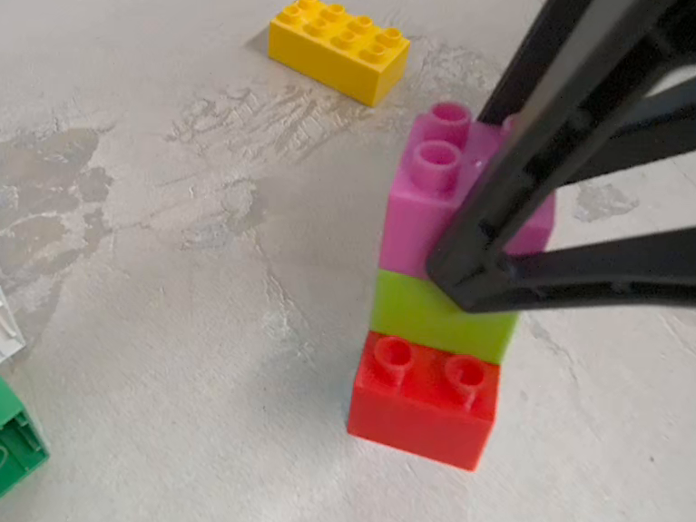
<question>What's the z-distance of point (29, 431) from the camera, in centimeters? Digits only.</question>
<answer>16.6</answer>
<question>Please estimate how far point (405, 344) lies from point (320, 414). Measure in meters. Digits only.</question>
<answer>0.058</answer>
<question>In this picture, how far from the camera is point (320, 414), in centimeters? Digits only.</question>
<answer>20.0</answer>
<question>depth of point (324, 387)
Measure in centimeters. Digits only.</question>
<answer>20.7</answer>
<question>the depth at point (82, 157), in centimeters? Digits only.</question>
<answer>25.7</answer>
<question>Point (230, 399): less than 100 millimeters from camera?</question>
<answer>no</answer>
